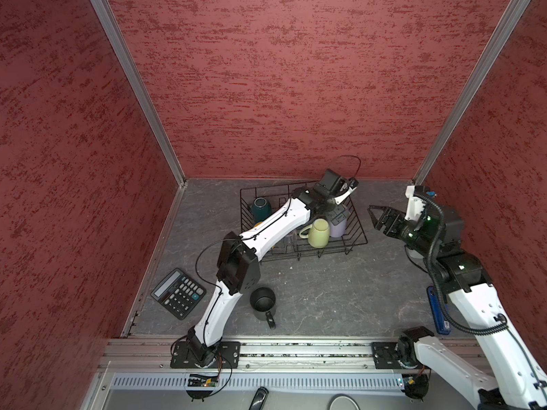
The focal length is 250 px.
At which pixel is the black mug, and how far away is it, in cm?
(263, 299), 85.2 cm
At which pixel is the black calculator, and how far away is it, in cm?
(179, 293), 85.3 cm
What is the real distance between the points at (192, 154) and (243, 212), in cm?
42.1
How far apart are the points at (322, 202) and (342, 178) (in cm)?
9.4
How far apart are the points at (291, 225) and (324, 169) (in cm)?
68.2
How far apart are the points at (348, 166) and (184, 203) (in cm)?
79.7
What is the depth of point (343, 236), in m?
1.009
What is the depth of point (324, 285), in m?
0.898
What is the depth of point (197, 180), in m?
1.236
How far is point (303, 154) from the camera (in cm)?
115.6
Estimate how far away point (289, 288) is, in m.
0.892
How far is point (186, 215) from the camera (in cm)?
110.4
